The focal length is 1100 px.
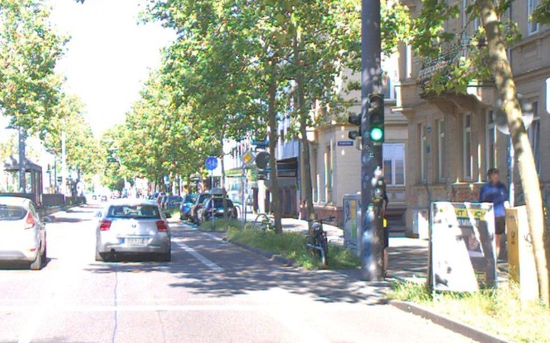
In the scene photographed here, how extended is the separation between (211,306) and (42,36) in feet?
112

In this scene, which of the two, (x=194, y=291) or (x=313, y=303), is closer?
(x=313, y=303)

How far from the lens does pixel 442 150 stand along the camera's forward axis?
3600 cm

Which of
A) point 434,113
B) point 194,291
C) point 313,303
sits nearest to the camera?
point 313,303

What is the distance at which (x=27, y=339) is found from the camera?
460 inches

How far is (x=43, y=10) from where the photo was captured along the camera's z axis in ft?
163

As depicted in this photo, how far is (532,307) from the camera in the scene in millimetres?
13070

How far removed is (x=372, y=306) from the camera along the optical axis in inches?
607

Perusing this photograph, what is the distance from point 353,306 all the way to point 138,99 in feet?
197

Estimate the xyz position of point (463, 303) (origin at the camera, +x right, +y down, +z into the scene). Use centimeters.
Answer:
(244, 163, 1438)

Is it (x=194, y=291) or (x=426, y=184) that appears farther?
(x=426, y=184)

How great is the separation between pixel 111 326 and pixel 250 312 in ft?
7.59

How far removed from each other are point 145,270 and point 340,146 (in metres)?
28.2

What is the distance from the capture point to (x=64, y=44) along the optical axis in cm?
4844

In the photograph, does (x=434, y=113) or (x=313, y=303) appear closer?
(x=313, y=303)

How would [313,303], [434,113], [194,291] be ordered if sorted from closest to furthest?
1. [313,303]
2. [194,291]
3. [434,113]

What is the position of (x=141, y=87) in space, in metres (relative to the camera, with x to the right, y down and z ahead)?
(-9.33, -5.61, 76.23)

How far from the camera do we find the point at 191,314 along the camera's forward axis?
14.4m

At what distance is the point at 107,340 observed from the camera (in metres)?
11.7

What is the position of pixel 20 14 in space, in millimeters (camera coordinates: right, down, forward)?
(-11228, -6613, 48084)

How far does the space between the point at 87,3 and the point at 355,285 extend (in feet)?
24.7

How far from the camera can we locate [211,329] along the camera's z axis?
12723mm

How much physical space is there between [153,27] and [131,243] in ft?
31.2
